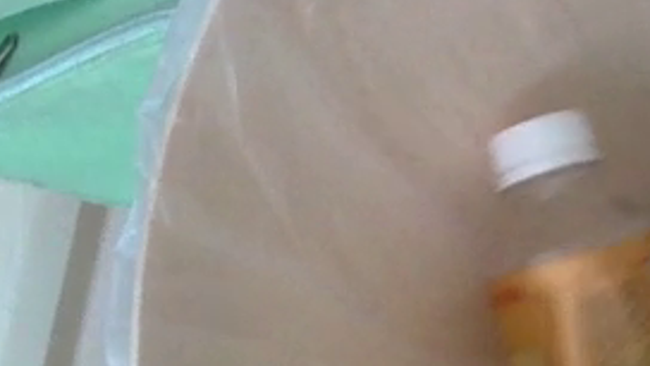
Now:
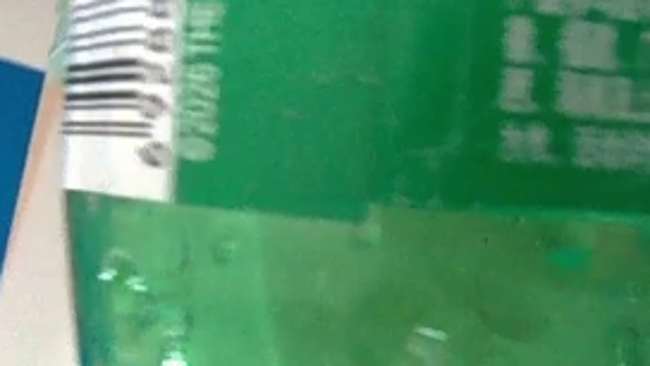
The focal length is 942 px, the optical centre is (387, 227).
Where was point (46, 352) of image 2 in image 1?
out of view
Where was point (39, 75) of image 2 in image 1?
out of view
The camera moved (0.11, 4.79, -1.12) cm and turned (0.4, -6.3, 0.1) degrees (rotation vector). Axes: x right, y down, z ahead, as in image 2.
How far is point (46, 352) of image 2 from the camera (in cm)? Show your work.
Match in image 1: out of view, so can't triangulate
Estimated depth ≈ 77.3 cm
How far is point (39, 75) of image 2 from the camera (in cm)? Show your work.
Match in image 1: out of view, so can't triangulate
Estimated depth ≈ 75.1 cm
